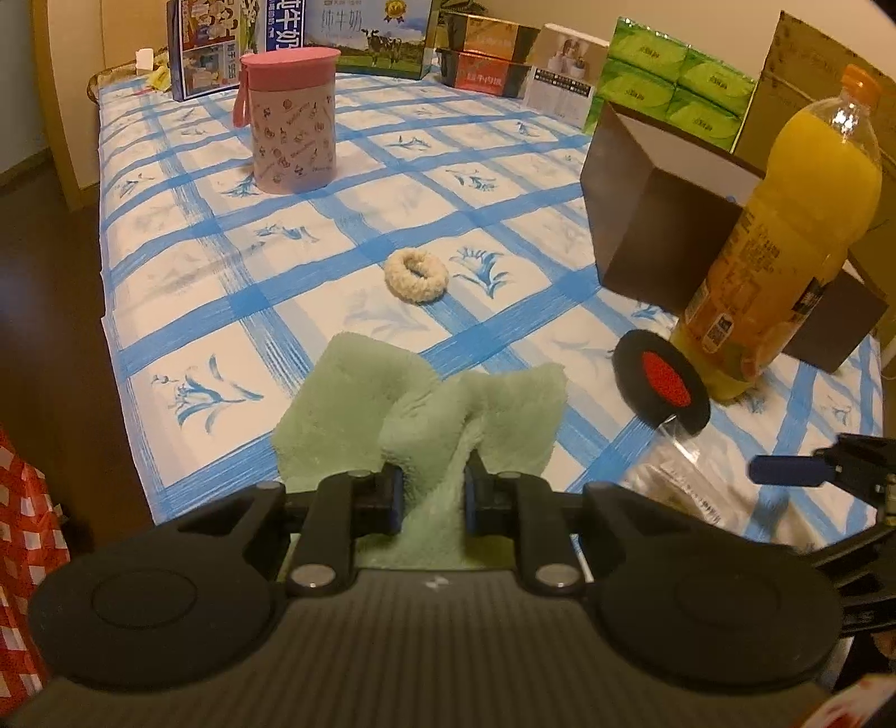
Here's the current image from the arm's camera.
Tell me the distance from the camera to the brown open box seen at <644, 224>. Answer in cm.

The brown open box seen at <644, 224> appears at a camera distance of 28.3 cm.

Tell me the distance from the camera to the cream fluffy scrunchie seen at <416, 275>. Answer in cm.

The cream fluffy scrunchie seen at <416, 275> appears at a camera distance of 30.5 cm.

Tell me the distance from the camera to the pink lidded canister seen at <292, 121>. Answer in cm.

The pink lidded canister seen at <292, 121> appears at a camera distance of 31.9 cm.

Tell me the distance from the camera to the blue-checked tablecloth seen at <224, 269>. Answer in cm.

The blue-checked tablecloth seen at <224, 269> appears at a camera distance of 28.4 cm.

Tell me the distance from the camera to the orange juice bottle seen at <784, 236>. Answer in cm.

The orange juice bottle seen at <784, 236> appears at a camera distance of 18.6 cm.

